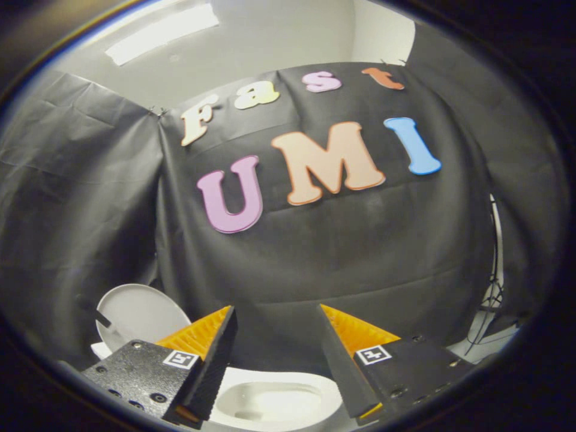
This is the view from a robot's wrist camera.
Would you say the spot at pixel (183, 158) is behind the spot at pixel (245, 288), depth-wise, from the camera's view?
yes
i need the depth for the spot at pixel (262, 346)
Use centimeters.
55.5 centimetres
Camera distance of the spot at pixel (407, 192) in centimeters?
59.1 centimetres
